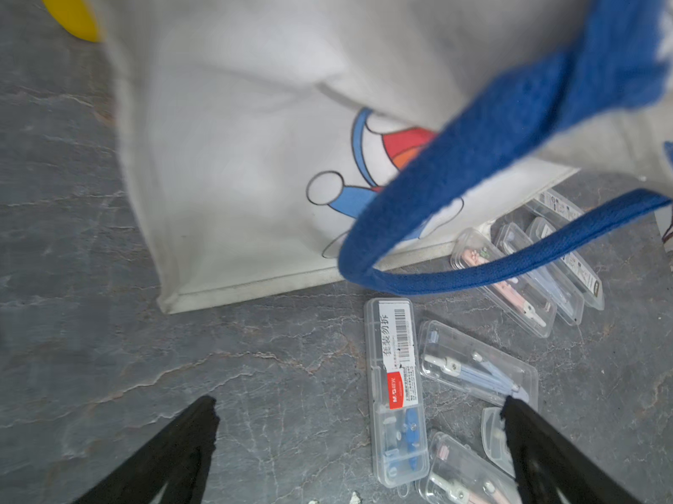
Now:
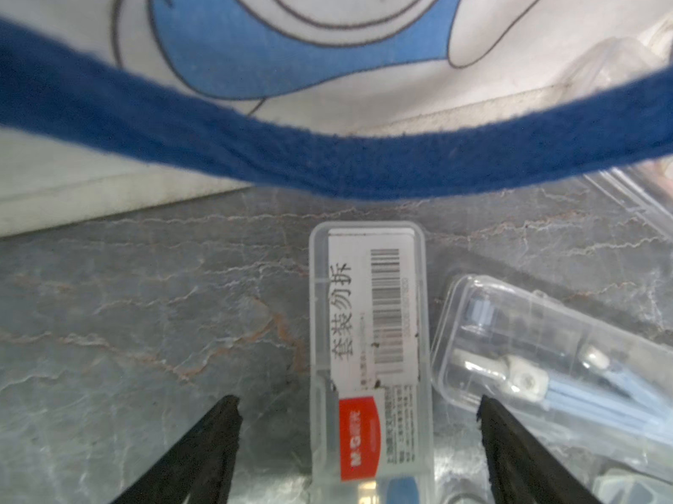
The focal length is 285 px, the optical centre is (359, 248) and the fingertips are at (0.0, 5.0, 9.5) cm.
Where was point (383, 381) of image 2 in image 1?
[402, 365]
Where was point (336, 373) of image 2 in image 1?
[385, 361]
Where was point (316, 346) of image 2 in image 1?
[376, 350]
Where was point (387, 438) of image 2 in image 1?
[405, 389]
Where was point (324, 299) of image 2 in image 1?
[378, 330]
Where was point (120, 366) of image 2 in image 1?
[281, 368]
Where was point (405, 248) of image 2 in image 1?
[406, 309]
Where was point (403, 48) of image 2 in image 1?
[408, 235]
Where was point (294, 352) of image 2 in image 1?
[358, 359]
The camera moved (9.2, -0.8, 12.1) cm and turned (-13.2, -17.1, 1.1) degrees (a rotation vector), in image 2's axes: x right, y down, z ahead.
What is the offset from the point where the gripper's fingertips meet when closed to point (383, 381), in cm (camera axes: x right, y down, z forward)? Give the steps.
In image 1: (402, 365)
Lens distortion: small
Corrected for the turn = (402, 365) rotated by (13.2, 17.1, -1.1) degrees = (492, 299)
Parallax in x = 492 - 383 = 109 px
Pixels from centre = 492 - 359 = 133 px
Depth = (focal length · move right - pixels from centre · move ahead) / parallax = (285 · 9.2 - 133 · 12.1) / 109 = (2622 - 1609.3) / 109 = 1012.7 / 109 = 9.3 cm
Right of the camera ≈ 0.8 cm
Down from the camera ≈ 4.0 cm
Offset = (right, down, depth) - fingertips = (0.8, 4.0, 9.3) - (0.0, 5.0, 9.5) = (0.8, -1.0, -0.2) cm
Between the fingers? maybe
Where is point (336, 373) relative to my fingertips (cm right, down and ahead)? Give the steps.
In image 1: (385, 361)
Lens distortion: small
Corrected for the turn = (385, 361) rotated by (13.2, 17.1, -1.1) degrees = (473, 294)
Parallax in x = 473 - 336 = 137 px
Pixels from centre = 473 - 359 = 114 px
Depth = (focal length · move right - pixels from centre · move ahead) / parallax = (285 · 9.2 - 114 · 12.1) / 137 = (2622 - 1379.4) / 137 = 1242.6 / 137 = 9.1 cm
Right of the camera ≈ -0.7 cm
Down from the camera ≈ 3.7 cm
Offset = (right, down, depth) - fingertips = (-0.7, 3.7, 9.1) - (0.0, 5.0, 9.5) = (-0.7, -1.3, -0.4) cm
Between the fingers? maybe
